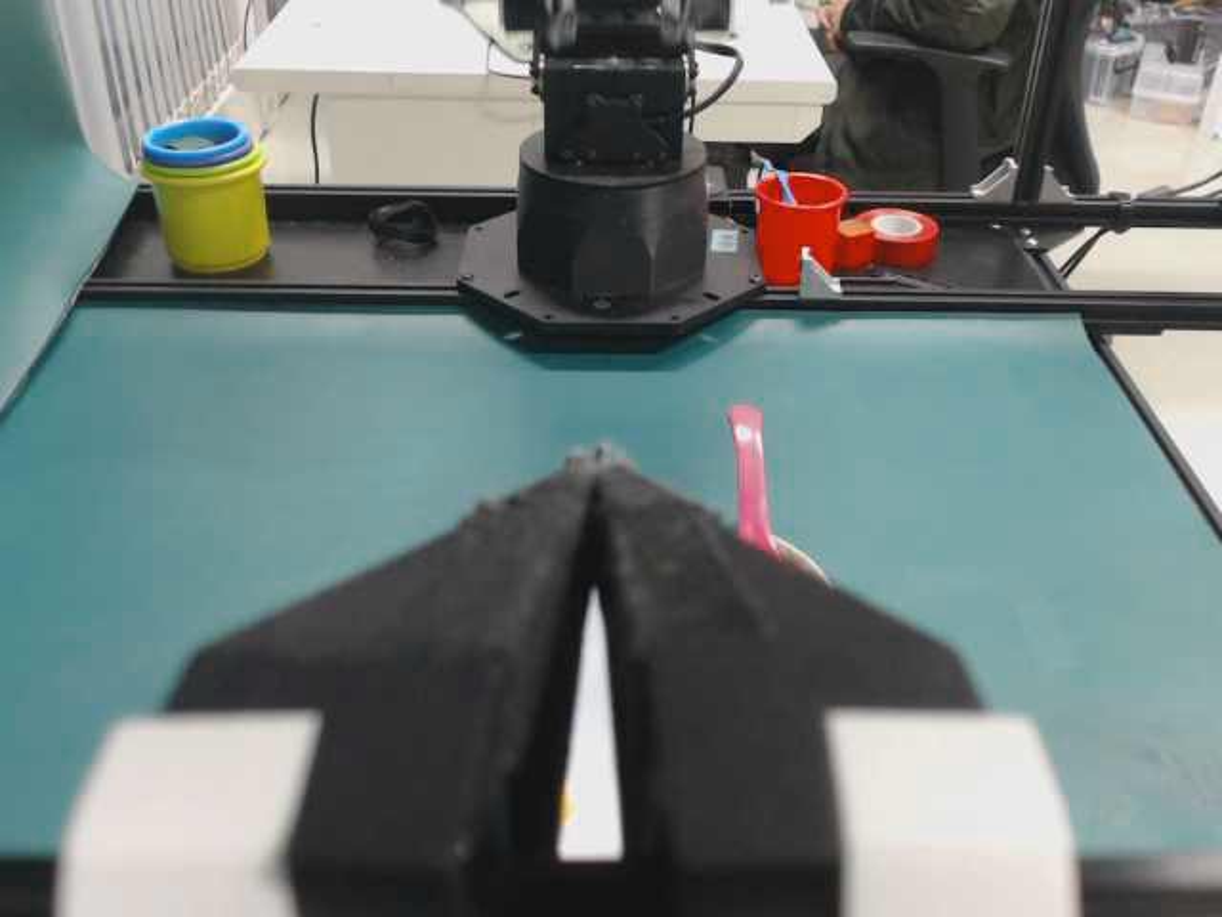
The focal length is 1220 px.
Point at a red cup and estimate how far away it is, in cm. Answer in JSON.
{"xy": [800, 224], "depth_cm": 81.7}
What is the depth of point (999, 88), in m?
1.75
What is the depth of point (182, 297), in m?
0.80
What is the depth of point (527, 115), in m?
1.48
